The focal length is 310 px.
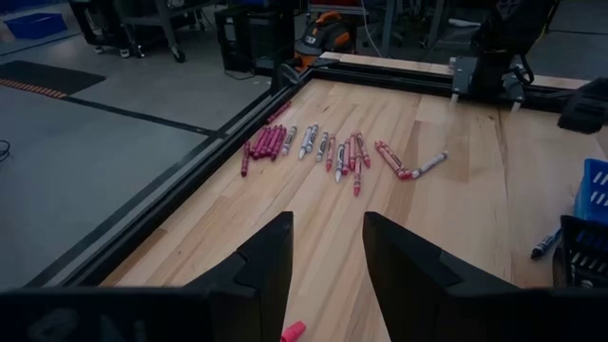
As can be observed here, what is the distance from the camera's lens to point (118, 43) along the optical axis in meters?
3.416

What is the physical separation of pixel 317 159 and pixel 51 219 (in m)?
1.704

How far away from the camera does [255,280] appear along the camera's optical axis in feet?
0.198

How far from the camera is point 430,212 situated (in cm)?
37.8

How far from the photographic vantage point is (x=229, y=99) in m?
2.533

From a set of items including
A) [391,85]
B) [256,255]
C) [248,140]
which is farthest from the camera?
[391,85]

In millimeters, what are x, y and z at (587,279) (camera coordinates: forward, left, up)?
(290, -268, -101)

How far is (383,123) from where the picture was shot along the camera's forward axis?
0.545 meters

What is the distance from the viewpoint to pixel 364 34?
10.141 feet

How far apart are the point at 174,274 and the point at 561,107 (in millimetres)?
680

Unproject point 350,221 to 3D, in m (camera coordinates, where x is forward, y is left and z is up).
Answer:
(0.369, -0.053, -0.058)

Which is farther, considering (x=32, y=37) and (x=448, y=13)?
(x=32, y=37)

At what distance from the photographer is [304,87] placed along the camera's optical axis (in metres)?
0.672

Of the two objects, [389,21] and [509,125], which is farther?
[389,21]

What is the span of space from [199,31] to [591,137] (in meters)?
4.470

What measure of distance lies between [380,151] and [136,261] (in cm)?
35.6

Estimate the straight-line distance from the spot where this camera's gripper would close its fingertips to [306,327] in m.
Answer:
0.203

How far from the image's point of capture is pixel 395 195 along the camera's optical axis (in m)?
0.402

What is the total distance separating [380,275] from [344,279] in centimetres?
23.3

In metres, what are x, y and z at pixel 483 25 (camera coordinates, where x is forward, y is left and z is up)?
(0.534, -0.311, 0.261)

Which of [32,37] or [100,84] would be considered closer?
[100,84]

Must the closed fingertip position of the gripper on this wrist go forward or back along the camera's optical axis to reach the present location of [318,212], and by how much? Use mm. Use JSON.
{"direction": "forward", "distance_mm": 274}

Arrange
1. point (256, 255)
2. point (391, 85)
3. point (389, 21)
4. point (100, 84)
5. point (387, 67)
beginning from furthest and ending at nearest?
point (100, 84) → point (389, 21) → point (387, 67) → point (391, 85) → point (256, 255)

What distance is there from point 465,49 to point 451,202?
308.6 cm

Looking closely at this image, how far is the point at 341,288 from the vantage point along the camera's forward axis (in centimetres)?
30.3

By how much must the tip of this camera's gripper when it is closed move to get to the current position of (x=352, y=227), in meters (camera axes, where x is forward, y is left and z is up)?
(0.253, -0.045, -0.044)

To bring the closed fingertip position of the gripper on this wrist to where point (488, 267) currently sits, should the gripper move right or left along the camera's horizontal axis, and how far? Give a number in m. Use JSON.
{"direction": "right", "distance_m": 0.179}
